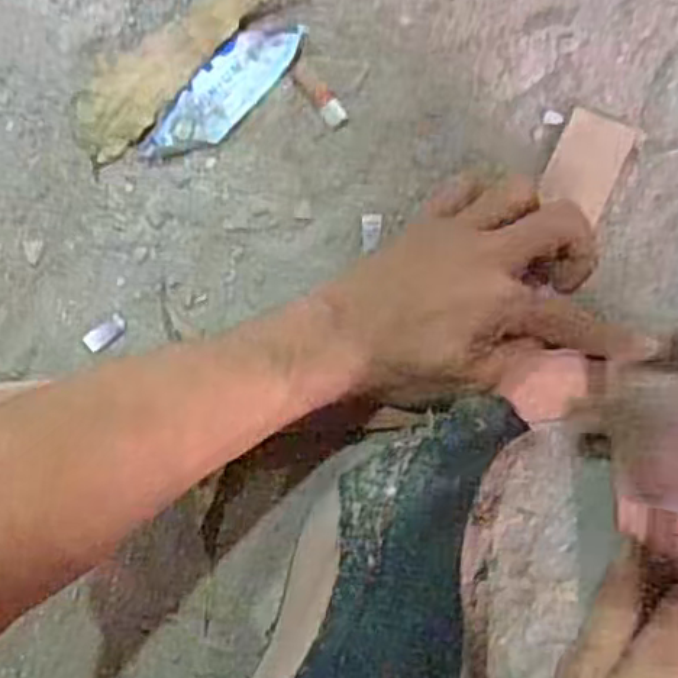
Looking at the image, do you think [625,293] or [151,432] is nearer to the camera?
[151,432]

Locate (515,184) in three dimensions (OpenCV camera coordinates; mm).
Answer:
(87, -76, 466)

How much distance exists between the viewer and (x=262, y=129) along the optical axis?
0.492 metres

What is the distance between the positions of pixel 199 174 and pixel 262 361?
160mm

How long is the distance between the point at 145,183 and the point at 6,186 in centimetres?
7.7

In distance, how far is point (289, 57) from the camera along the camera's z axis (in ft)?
1.604

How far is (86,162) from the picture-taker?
0.482 meters

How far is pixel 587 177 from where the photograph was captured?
494 millimetres

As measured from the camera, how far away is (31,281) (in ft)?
1.559

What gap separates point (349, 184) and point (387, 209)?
25 mm

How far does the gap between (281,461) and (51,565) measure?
204 mm

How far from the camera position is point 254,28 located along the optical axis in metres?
0.487

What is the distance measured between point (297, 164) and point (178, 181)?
6.6 cm

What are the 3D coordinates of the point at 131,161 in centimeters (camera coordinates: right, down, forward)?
(-11.6, -9.7, 48.6)

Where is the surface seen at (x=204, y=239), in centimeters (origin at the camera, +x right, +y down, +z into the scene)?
(-7.5, -5.3, 48.4)

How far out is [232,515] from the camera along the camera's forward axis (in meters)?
0.468

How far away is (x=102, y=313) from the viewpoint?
0.476 metres

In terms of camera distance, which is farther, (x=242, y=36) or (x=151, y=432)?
(x=242, y=36)

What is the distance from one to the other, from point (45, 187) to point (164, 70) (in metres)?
0.091

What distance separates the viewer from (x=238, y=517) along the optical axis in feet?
1.536
